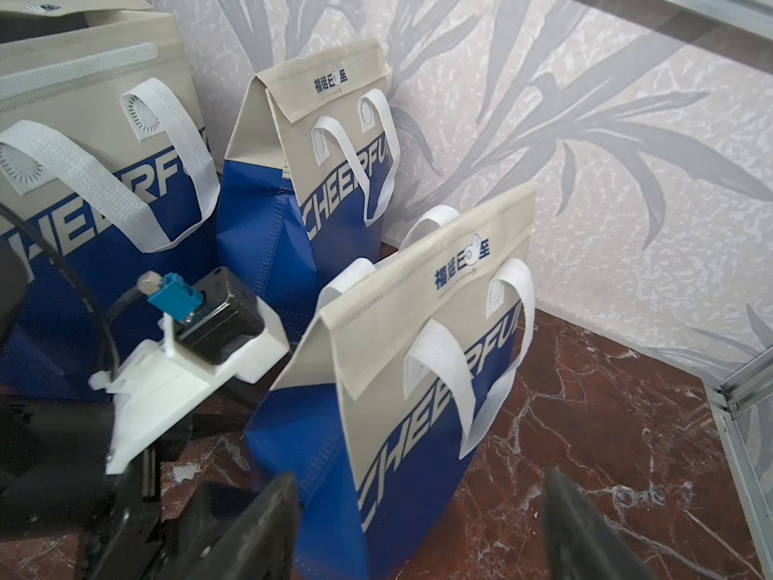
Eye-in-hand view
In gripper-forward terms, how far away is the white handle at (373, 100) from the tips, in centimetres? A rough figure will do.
35
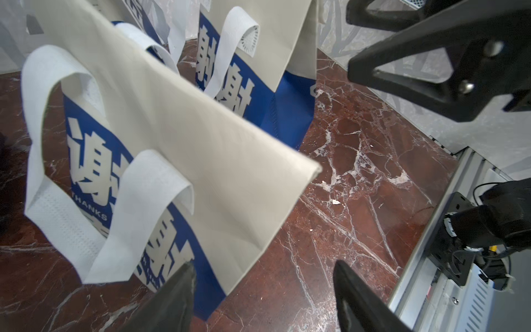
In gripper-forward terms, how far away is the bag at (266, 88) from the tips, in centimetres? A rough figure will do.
13
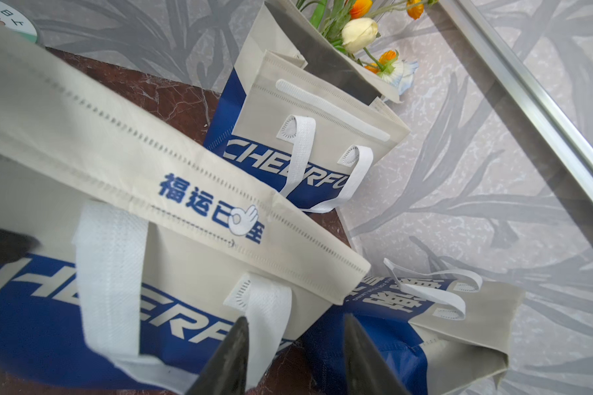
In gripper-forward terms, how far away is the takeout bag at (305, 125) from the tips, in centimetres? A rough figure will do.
17
